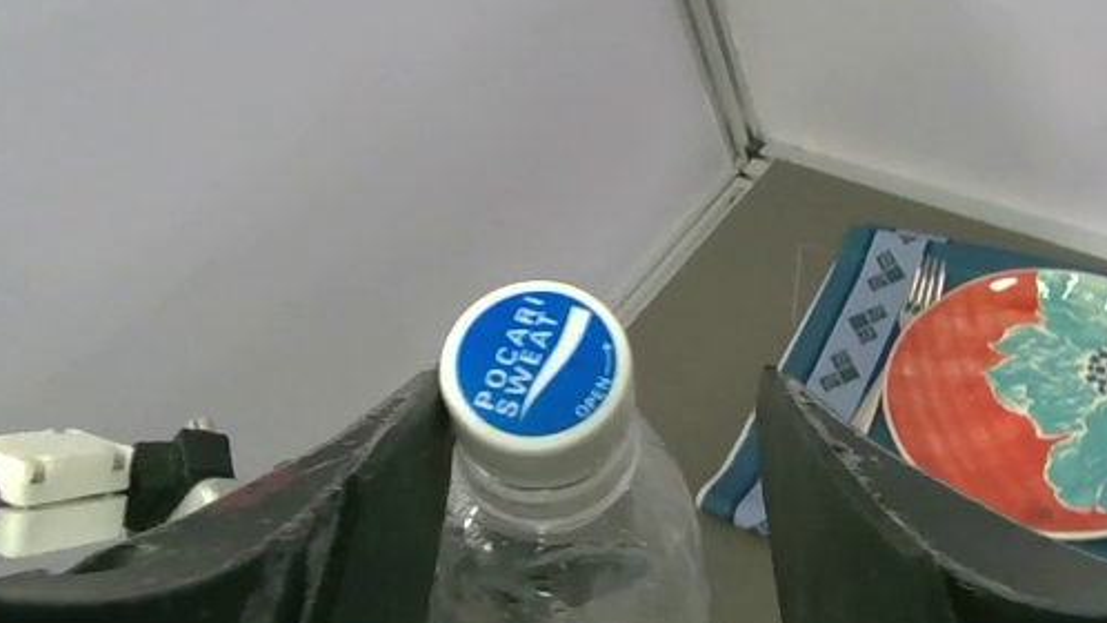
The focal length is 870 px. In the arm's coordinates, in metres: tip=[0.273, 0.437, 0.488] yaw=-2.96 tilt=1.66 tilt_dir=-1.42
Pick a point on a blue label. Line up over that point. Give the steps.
Blue label: pixel (536, 363)
Going straight down, the gripper lands at: (607, 390)
Offset right in the image ≈ -0.004 m
Offset up in the image ≈ -0.010 m, after correcting for the viewing angle (in raw pixels, the point is above the landing spot)
Image right, in the arm's axes = (cos(yaw), sin(yaw)) = (cos(-2.96), sin(-2.96)) = (-0.984, -0.181)
Image up, in the arm's axes = (-sin(yaw), cos(yaw)) = (0.181, -0.984)
Move = offset right × image right + offset up × image up = -0.004 × (-0.984, -0.181) + (-0.010) × (0.181, -0.984) = (0.002, 0.011) m
Goal = tip + move = (0.273, 0.437) + (0.002, 0.011) = (0.275, 0.448) m
Distance to move = √(0.002² + 0.011²) = 0.011 m
Lined up already (within 0.02 m)? 0.011 < 0.02, so yes
